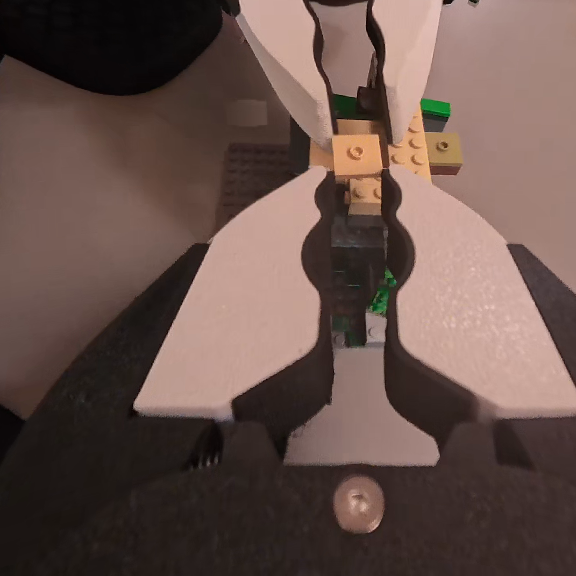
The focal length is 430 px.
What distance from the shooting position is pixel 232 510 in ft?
0.186

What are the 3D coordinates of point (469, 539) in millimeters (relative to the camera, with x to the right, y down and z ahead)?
(20, 26, 51)

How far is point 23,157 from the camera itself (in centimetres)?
27.6

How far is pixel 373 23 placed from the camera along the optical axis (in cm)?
12.3

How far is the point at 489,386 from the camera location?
2.61 inches

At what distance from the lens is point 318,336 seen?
0.077 m

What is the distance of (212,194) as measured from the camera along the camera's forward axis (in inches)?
10.48

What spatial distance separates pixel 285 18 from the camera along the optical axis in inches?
5.04

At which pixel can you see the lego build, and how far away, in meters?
(443, 150), 0.167 meters

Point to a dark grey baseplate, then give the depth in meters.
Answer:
(253, 175), 0.268 meters

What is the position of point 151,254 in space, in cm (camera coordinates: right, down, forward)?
(-7.2, -2.3, 25.5)

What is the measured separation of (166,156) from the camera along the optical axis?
0.275 metres
